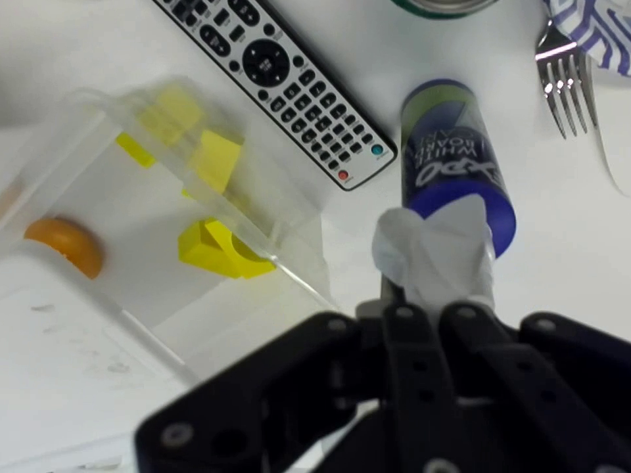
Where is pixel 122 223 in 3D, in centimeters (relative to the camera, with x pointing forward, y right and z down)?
(41.7, -16.6, -1.1)

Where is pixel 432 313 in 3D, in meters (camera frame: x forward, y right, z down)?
(0.135, 0.033, 0.022)

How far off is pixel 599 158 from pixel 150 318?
1.351ft

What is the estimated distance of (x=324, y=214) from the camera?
384 mm

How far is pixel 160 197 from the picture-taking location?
396 mm

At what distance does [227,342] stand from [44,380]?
0.169 metres

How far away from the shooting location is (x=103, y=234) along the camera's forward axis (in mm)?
427

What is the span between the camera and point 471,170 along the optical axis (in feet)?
0.690

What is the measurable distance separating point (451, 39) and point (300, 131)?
0.358 feet

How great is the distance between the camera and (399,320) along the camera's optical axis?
124mm

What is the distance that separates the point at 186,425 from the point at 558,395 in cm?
6.8

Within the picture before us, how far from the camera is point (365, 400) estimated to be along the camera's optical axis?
0.126 meters

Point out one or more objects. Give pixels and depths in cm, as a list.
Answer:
- crumpled white napkin (445,252): 15.6 cm
- fork (564,79): 29.2 cm

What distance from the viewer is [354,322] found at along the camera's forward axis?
4.79 inches

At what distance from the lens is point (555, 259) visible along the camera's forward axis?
0.380 m

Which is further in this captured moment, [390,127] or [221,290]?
[221,290]

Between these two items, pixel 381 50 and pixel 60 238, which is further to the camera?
pixel 60 238

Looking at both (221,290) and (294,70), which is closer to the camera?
(294,70)
